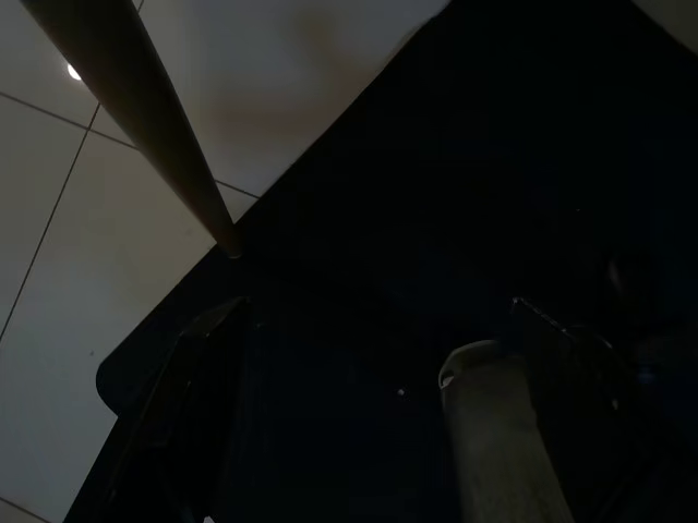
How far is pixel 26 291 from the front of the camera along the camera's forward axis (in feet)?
2.414

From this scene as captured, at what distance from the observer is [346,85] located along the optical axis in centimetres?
71.8

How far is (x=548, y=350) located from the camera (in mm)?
93

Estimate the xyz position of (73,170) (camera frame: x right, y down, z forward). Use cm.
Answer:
(-45.8, -14.7, 74.8)

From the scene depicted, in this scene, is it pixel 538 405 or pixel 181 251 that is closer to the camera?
pixel 538 405

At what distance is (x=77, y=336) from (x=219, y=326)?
0.763m

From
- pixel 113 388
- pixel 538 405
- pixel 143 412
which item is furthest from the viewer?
pixel 113 388

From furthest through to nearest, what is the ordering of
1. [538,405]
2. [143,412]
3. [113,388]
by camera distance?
[113,388] → [538,405] → [143,412]

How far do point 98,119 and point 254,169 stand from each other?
0.926 feet

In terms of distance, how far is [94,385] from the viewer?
2.348 feet

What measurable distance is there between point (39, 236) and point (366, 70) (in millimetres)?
601

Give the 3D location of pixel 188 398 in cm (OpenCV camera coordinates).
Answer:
(-2.5, 2.2, 7.1)

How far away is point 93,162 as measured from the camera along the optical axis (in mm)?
748

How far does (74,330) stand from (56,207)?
207 mm

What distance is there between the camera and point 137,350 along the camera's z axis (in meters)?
0.710

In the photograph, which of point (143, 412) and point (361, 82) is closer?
point (143, 412)

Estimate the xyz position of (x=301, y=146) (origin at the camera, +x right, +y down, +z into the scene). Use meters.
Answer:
(-0.074, -0.179, 0.716)

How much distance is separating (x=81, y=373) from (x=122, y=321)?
0.106 metres

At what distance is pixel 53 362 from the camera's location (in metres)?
0.723

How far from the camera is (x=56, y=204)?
0.745 metres

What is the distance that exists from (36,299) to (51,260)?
0.067m

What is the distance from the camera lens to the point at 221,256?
0.712m

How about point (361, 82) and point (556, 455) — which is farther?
point (361, 82)
